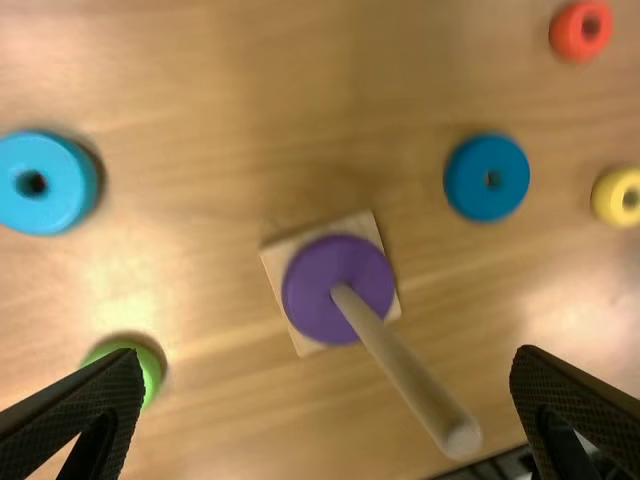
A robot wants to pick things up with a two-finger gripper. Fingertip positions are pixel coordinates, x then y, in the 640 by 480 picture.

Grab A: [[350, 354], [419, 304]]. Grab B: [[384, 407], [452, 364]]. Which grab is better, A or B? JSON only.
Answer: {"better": "B", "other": "misses"}

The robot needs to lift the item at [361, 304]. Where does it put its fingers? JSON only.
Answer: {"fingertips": [[376, 403], [460, 366]]}

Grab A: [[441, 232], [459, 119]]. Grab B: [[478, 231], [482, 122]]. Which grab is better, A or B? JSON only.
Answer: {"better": "B", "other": "slips"}

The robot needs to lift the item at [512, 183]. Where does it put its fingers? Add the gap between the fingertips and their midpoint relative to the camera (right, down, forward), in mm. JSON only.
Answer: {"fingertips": [[474, 233], [486, 122]], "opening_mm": 86, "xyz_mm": [122, -46, 304]}

